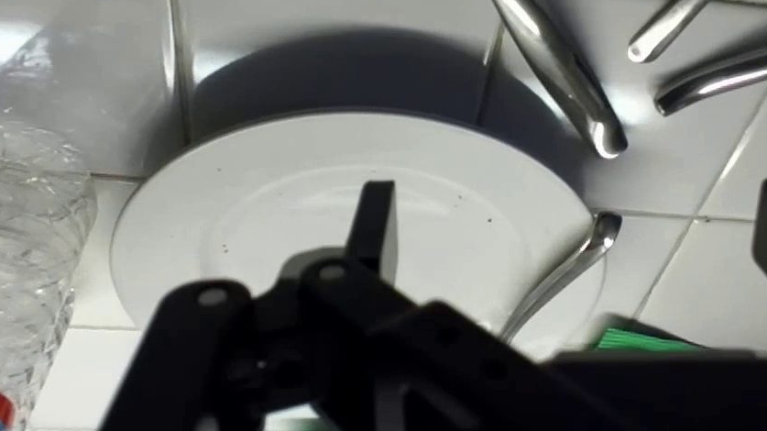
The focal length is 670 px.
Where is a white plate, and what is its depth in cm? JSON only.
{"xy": [251, 200], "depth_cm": 27.2}
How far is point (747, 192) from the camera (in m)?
0.302
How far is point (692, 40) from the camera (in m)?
0.246
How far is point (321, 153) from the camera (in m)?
0.252
